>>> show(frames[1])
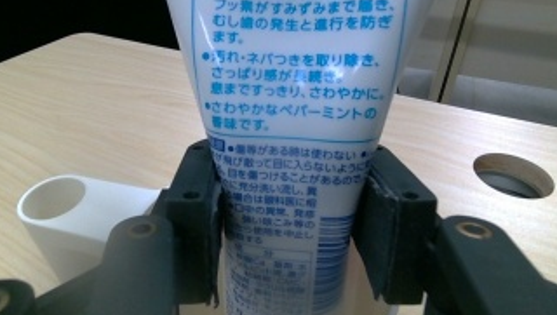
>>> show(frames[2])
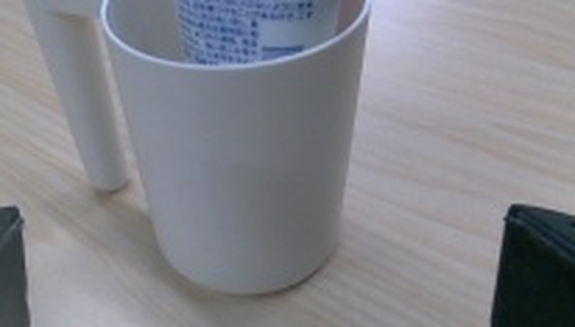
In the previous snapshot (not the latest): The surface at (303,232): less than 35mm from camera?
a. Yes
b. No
b. No
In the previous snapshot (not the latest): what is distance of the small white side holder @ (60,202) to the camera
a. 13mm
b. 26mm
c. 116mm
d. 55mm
c. 116mm
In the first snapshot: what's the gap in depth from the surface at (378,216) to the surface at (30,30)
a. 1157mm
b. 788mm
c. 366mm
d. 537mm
b. 788mm
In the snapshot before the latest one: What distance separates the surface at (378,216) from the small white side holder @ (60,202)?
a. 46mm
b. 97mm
b. 97mm
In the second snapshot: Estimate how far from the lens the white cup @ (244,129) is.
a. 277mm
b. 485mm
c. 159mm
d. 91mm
c. 159mm
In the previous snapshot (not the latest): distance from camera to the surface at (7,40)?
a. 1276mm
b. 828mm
b. 828mm
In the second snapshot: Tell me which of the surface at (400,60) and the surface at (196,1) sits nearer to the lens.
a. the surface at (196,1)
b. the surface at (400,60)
a. the surface at (196,1)
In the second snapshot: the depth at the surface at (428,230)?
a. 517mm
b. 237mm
b. 237mm
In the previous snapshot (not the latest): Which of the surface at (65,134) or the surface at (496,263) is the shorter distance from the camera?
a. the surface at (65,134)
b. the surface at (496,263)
b. the surface at (496,263)
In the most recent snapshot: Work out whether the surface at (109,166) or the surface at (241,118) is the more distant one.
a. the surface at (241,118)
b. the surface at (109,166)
b. the surface at (109,166)
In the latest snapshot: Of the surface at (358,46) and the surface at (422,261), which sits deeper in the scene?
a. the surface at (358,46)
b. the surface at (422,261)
b. the surface at (422,261)
